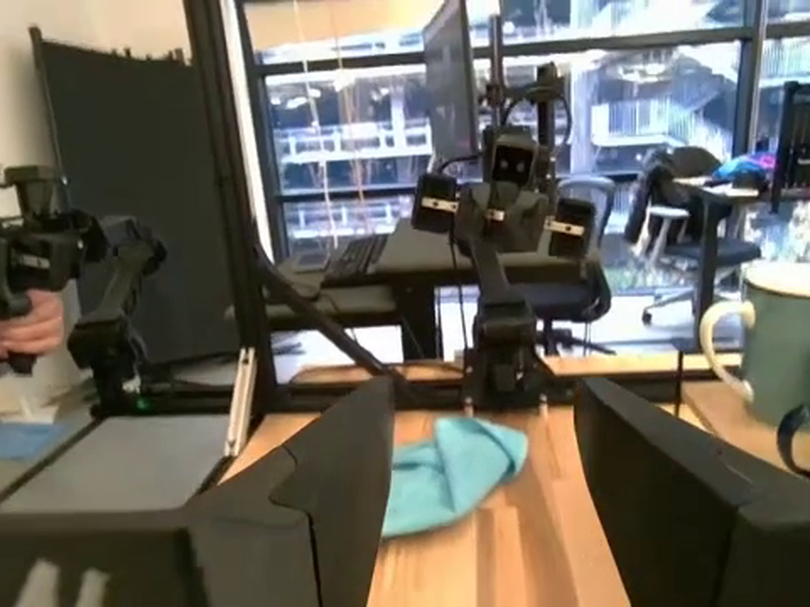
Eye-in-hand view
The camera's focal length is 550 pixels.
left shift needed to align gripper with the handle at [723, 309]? nope
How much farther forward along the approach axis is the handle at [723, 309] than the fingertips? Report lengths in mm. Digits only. 322
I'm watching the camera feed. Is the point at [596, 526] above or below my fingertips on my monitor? below
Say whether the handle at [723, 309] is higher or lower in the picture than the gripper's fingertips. higher
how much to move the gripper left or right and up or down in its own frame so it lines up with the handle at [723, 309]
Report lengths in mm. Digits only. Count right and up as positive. [222, -106]
